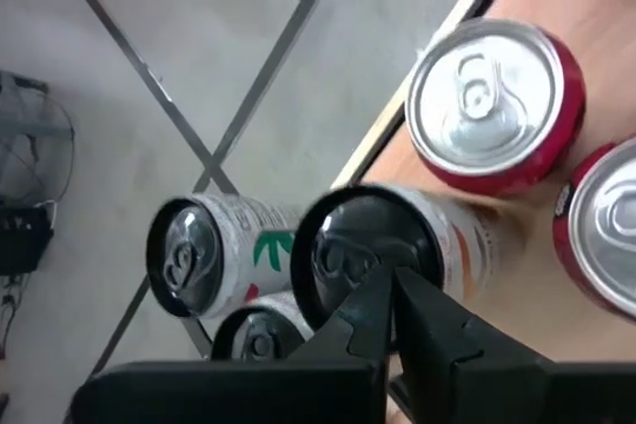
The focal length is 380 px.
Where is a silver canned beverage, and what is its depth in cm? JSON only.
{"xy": [220, 236], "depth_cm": 15.3}
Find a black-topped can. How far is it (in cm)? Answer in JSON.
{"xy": [263, 331], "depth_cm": 13.8}
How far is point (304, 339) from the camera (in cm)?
12.8
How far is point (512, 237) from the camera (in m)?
0.239
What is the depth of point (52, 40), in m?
2.599
